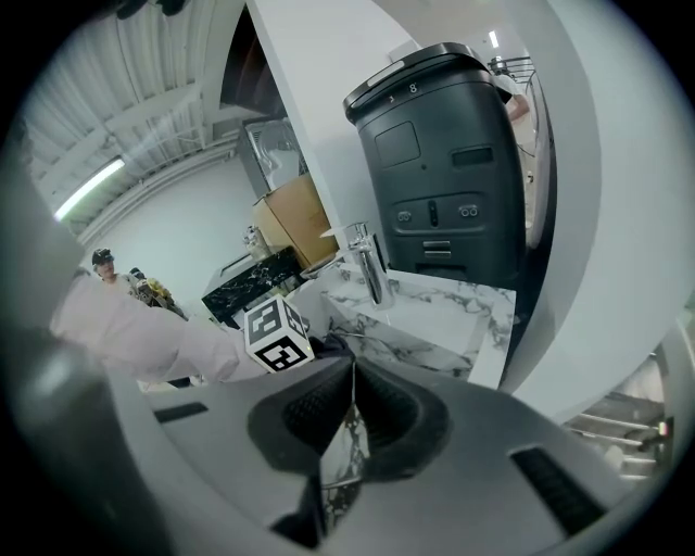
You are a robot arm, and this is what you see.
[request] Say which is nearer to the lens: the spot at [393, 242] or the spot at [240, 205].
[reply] spot at [393, 242]
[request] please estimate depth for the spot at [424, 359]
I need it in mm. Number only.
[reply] 258
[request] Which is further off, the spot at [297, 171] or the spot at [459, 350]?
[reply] spot at [297, 171]
